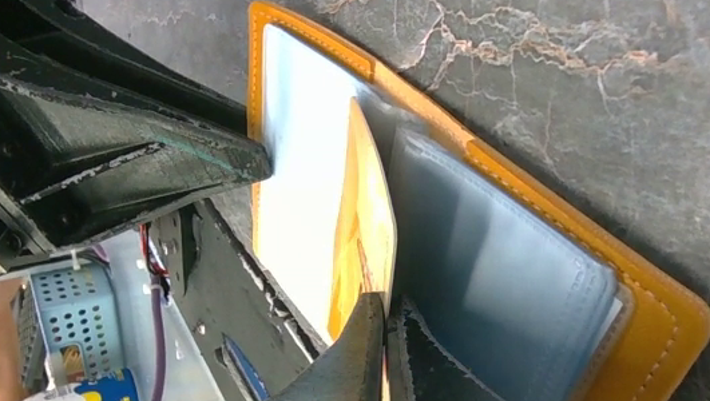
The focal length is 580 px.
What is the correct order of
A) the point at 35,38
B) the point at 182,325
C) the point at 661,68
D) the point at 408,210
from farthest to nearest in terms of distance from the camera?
the point at 182,325, the point at 35,38, the point at 408,210, the point at 661,68

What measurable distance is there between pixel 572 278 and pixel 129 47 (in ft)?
0.553

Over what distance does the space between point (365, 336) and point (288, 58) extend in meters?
0.103

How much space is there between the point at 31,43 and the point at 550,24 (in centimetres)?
16.6

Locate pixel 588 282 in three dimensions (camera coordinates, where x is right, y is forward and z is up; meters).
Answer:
(0.041, 0.097, -0.014)

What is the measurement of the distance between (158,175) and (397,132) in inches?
3.92

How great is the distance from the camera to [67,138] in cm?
19.4

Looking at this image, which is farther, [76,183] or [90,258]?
[90,258]

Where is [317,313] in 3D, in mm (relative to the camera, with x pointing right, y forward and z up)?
(-13, 198, -39)

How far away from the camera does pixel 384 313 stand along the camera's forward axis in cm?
12.6

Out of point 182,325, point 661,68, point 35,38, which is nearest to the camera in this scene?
point 661,68

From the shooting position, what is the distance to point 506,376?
11.7 centimetres

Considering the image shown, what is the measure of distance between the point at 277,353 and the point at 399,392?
0.189 metres

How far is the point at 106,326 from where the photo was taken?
2.424ft

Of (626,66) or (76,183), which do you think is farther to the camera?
(76,183)

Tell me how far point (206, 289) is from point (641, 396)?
28.1 cm

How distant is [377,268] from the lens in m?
0.136

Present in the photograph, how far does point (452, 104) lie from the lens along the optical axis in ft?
0.432

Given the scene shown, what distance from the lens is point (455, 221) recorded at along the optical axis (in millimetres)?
127

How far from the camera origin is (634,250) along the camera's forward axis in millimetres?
96

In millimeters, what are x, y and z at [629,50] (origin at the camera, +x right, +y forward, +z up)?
(44, 92, 24)

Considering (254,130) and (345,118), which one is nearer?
(345,118)

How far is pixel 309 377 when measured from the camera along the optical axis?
3.53 inches
